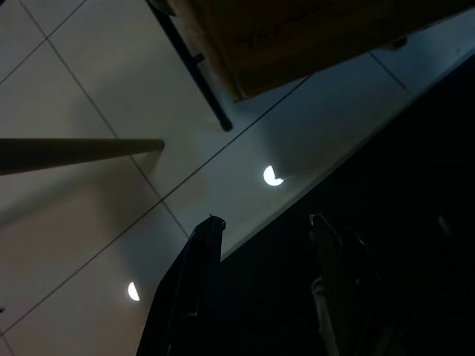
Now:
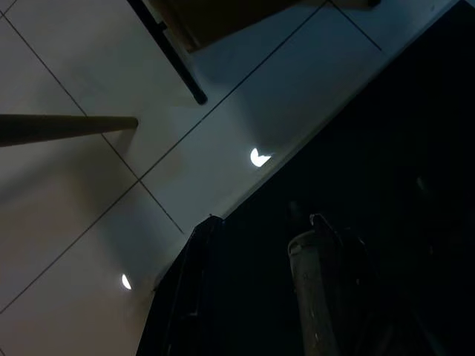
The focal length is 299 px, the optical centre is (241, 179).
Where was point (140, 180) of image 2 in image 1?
[163, 201]
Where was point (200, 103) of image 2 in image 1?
[225, 130]
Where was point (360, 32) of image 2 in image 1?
[385, 70]
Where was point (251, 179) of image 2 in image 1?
[271, 206]
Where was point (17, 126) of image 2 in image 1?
[59, 151]
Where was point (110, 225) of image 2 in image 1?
[130, 242]
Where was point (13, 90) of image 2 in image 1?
[50, 108]
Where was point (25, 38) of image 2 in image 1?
[66, 61]
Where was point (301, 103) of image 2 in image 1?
[324, 136]
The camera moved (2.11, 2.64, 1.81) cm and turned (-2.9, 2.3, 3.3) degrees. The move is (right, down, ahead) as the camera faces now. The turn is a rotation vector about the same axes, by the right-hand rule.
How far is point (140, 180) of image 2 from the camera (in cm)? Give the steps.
In image 1: (163, 201)
Lens distortion: small
Corrected for the turn = (163, 201) rotated by (2.9, -2.3, -3.3) degrees = (151, 191)
Disparity in x = 151 - 140 = 11 px
Pixels from centre = 151 - 241 = -90 px
Depth = (focal length * move right - pixels from centre * move ahead) / disparity = (299 * 2.11 - (-90) * 1.81) / 11 = (630.89 - (-162.9)) / 11 = 793.79 / 11 = 72.2 cm
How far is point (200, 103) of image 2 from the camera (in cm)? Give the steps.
In image 1: (225, 130)
Lens distortion: small
Corrected for the turn = (225, 130) rotated by (2.9, -2.3, -3.3) degrees = (209, 116)
Disparity in y = 116 - 103 = 13 px
Pixels from centre = 116 - 179 = -63 px
Depth = (focal length * move down - pixels from centre * move ahead) / disparity = (299 * 2.64 - (-63) * 1.81) / 13 = (789.36 - (-114.03)) / 13 = 903.39 / 13 = 69.5 cm
